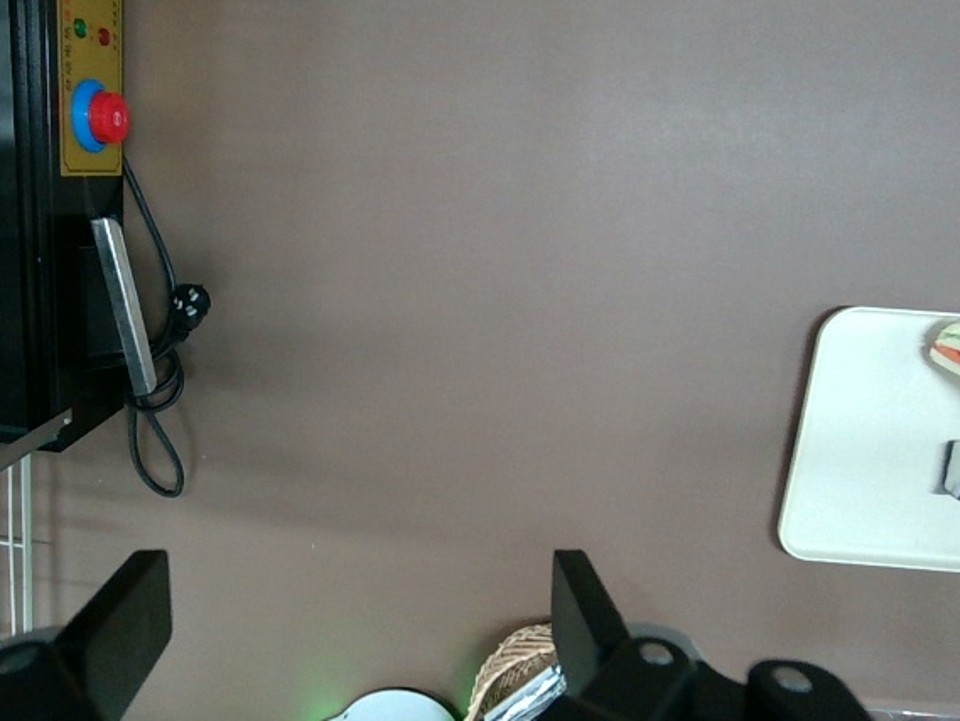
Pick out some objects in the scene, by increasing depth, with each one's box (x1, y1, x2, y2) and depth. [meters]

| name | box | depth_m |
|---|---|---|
| gray plastic object | [91, 218, 157, 397] | 0.526 |
| wicker basket | [466, 623, 557, 721] | 0.633 |

